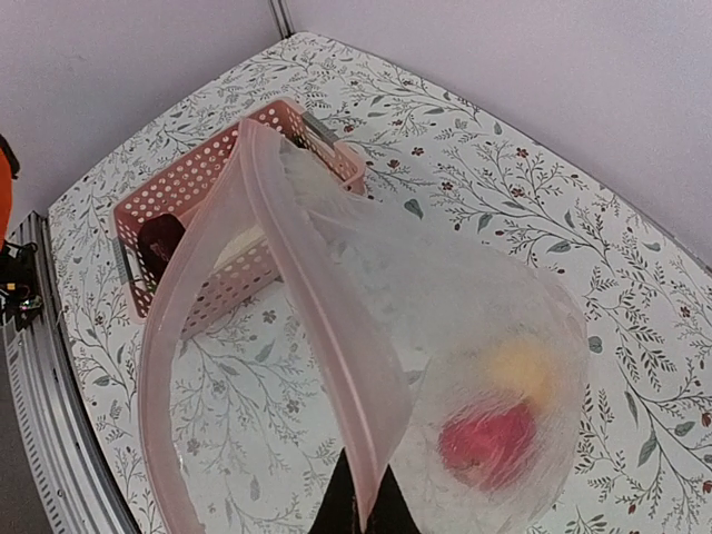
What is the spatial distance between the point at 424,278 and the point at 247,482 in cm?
27.3

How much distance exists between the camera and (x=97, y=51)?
1.783 ft

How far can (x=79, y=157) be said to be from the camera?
2.139 feet

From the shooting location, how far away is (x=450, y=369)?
0.318m

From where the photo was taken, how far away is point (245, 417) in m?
0.356

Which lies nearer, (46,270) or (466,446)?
(466,446)

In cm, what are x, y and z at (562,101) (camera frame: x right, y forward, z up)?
(26.7, 41.5, 21.3)

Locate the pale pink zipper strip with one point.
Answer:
(323, 323)

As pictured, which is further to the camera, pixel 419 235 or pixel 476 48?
pixel 476 48

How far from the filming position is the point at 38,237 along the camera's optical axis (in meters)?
0.584

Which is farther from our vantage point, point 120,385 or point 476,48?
point 476,48

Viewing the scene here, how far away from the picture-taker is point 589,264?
0.377m

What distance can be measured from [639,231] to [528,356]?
0.245m

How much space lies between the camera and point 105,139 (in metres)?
0.673

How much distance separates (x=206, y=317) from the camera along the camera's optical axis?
1.312ft

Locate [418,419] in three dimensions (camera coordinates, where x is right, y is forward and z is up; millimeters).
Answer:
(52, 302, -132)

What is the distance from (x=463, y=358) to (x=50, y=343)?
57.9 centimetres

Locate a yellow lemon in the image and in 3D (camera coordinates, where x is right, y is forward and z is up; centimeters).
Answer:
(517, 365), at (14.2, 30.8, -8.9)

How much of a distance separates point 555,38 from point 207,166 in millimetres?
484

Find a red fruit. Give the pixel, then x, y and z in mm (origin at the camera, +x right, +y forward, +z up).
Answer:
(490, 436), at (111, 282, -144)
